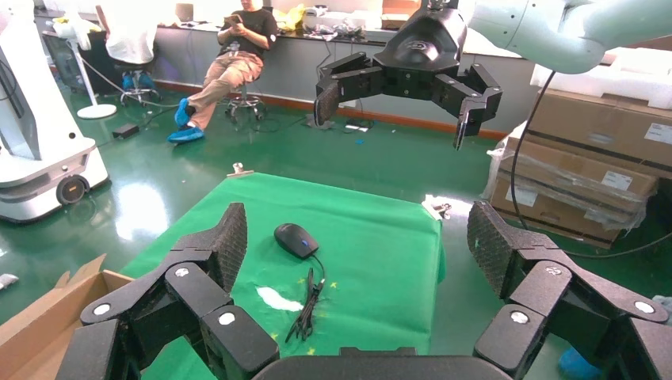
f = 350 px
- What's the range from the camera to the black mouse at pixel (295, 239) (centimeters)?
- approximately 72.2 cm
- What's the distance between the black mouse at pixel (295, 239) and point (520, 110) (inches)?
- approximately 104.7 in
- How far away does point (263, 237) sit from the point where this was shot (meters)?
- approximately 0.759 m
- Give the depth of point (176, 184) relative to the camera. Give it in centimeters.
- approximately 227.2 cm
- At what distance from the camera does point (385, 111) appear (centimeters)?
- approximately 321.5 cm
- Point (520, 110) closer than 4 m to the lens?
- yes
